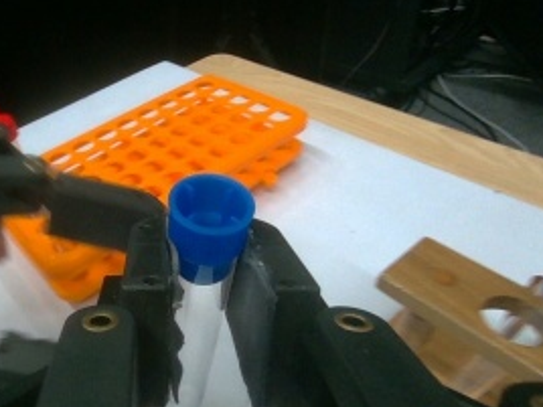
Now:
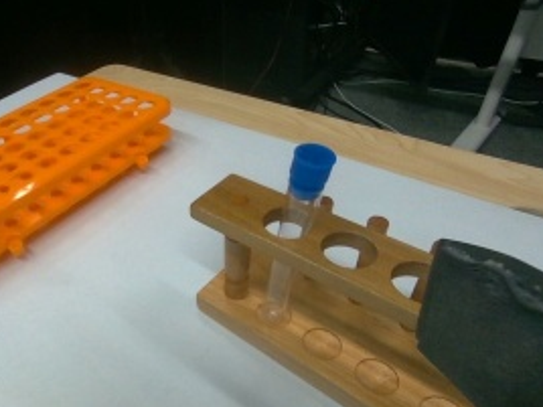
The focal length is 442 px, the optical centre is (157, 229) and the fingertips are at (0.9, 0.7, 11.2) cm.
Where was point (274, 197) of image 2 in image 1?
[494, 281]
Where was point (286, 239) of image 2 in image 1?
[522, 347]
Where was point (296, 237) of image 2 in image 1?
[533, 345]
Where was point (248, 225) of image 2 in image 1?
[464, 318]
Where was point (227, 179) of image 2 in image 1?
[422, 244]
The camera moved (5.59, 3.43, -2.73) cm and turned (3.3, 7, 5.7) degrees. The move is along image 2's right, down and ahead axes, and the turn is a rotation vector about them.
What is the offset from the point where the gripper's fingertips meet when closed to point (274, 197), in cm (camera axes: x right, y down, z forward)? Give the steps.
Match in image 1: (494, 281)
Lens distortion: small
Without the rotation = (494, 281) rotated by (-3.3, -7, -5.7) degrees = (422, 273)
Disparity in x = 422 - 274 = 148 px
Pixels from centre = 422 - 157 = 265 px
Depth = (focal length * move right - pixels from centre * move ahead) / disparity = (442 * 5.59 - 265 * (-2.73)) / 148 = (2470.78 - (-723.45)) / 148 = 3194.23 / 148 = 21.6 cm
Right of the camera = (x - centre x) * depth / focal length = (274 - 157) * 21.6 / 442 = 5.7 cm
Down from the camera = (y - centre y) * depth / focal length = (197 - 229) * 21.6 / 442 = -1.6 cm
Offset = (right, down, depth) - fingertips = (5.7, -1.6, 21.6) - (0.9, 0.7, 11.2) = (4.8, -2.3, 10.4) cm
Is that point where the fingertips would close? no
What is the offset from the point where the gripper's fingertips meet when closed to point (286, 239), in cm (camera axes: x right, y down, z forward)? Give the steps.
Match in image 1: (522, 347)
Lens distortion: small
Without the rotation = (522, 347) rotated by (-3.3, -7, -5.7) degrees = (453, 331)
Disparity in x = 453 - 286 = 167 px
Pixels from centre = 453 - 157 = 296 px
Depth = (focal length * move right - pixels from centre * move ahead) / disparity = (442 * 5.59 - 296 * (-2.73)) / 167 = (2470.78 - (-808.08)) / 167 = 3278.86 / 167 = 19.6 cm
Right of the camera = (x - centre x) * depth / focal length = (286 - 157) * 19.6 / 442 = 5.7 cm
Down from the camera = (y - centre y) * depth / focal length = (239 - 229) * 19.6 / 442 = 0.4 cm
Offset = (right, down, depth) - fingertips = (5.7, 0.4, 19.6) - (0.9, 0.7, 11.2) = (4.8, -0.3, 8.4) cm
Is that point where the fingertips would close? no
